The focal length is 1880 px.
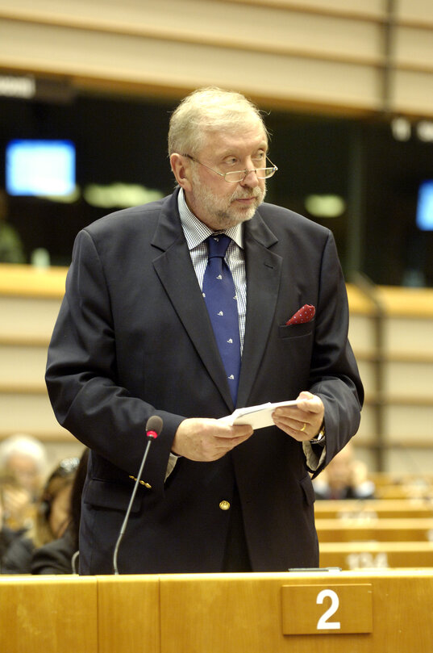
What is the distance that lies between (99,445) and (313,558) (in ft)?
2.06

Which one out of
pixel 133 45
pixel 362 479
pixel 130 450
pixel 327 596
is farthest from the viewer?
pixel 133 45

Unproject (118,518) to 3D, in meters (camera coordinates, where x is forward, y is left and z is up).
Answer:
(4.08, 0.21, -0.42)

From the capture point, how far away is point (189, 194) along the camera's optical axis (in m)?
4.55

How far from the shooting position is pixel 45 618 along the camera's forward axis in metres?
3.19

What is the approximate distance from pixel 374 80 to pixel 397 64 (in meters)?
0.26

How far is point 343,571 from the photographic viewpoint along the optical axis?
11.2 ft

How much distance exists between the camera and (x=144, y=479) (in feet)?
13.2

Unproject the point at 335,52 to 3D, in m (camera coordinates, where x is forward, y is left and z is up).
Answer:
(17.33, -1.10, 2.52)

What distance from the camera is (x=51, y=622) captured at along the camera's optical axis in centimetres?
319

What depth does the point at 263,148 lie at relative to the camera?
4.39 meters

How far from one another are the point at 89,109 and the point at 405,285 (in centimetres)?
422

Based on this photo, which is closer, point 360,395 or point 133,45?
point 360,395

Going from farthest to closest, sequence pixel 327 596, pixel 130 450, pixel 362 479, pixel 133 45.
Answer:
1. pixel 133 45
2. pixel 362 479
3. pixel 130 450
4. pixel 327 596

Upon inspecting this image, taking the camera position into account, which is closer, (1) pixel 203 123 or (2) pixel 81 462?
(1) pixel 203 123

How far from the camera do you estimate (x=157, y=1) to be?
1598cm

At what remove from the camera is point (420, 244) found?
19687mm

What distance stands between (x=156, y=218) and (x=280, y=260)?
32 centimetres

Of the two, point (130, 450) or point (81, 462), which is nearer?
point (130, 450)

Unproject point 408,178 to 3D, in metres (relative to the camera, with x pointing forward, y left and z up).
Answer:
(19.59, -2.00, 1.54)

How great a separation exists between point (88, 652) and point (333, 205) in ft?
52.8

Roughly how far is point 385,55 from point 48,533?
11.8m

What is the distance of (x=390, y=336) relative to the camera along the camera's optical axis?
741 inches
